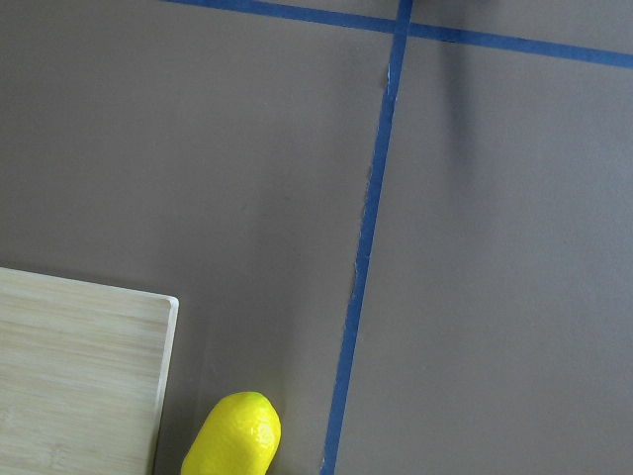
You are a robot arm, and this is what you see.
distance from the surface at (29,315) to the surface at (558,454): 16 inches
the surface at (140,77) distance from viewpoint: 14 inches
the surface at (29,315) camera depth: 13 inches
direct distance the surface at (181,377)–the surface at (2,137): 9 inches
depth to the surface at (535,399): 13 inches
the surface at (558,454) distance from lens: 13 inches
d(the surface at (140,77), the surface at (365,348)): 11 inches
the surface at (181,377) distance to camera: 13 inches
